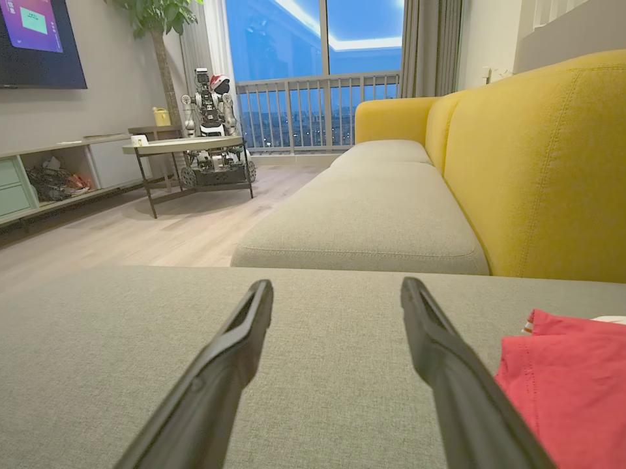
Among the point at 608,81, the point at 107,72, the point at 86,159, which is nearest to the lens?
the point at 608,81

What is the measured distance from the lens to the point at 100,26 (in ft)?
8.755

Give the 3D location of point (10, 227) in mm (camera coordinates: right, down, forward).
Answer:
(-1981, -49, 2165)

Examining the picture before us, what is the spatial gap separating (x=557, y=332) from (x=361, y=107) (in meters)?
2.625

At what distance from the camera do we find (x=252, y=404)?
268 millimetres

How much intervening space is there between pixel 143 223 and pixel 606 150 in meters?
2.170

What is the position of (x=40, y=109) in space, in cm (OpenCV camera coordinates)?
(-190.4, -87.5, 229.8)

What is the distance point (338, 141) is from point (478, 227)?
306.5cm

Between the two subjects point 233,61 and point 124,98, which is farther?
point 233,61

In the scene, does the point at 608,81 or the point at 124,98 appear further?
the point at 124,98

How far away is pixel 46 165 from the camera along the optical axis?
226.7 cm

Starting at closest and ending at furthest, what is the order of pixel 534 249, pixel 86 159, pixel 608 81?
pixel 608 81, pixel 534 249, pixel 86 159

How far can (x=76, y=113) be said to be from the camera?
252.7 centimetres

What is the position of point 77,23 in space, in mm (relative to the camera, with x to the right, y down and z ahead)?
(-1810, -1622, 2490)

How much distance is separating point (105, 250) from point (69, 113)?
1.486 meters

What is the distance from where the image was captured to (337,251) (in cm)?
66.6

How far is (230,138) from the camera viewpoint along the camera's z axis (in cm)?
221.4

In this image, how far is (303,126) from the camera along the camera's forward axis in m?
3.673

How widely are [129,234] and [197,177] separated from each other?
3.317 ft

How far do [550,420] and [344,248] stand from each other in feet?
1.589

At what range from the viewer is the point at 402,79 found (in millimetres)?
3150

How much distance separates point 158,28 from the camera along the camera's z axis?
3.054 m
